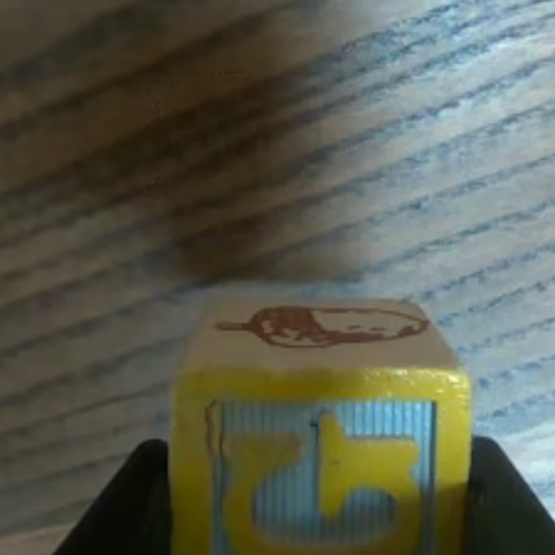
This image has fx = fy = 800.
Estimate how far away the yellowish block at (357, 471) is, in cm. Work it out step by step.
Actual size ≈ 2.9 cm
Opposite edges: (171, 471), (467, 471)
Size in pixels = 467 − 171 = 296 px
Distance = focal length × actual size ÷ size in pixels = 800 × 2.9 ÷ 296 = 7.8 cm
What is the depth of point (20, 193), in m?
0.128
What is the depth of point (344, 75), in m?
0.124
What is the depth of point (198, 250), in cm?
13.1
